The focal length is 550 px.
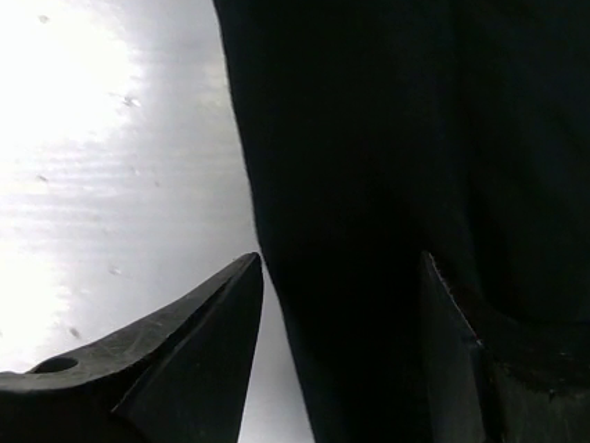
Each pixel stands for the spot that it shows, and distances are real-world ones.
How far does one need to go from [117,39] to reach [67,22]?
0.015m

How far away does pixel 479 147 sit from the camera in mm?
172

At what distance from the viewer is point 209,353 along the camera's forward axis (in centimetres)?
10.3

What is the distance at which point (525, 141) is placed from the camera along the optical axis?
6.71 inches

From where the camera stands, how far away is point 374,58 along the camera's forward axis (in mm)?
158

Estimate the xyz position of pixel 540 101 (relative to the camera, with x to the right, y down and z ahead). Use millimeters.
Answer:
(81, -39, 170)

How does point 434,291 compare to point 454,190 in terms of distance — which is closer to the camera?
point 434,291

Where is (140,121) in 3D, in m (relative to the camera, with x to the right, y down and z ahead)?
(-0.048, -0.032, 0.178)

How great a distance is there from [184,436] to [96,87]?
0.401 feet

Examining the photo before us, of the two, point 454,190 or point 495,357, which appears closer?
point 495,357

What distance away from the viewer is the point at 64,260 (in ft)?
0.600

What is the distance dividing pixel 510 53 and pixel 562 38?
0.063 ft

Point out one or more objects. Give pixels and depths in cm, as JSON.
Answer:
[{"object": "long dark roll", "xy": [346, 151], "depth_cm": 16.0}]

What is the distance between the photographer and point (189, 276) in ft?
0.611

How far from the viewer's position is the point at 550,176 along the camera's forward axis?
172 mm

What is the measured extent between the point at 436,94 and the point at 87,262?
123mm

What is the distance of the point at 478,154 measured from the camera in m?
0.172

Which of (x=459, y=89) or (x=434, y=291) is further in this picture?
(x=459, y=89)
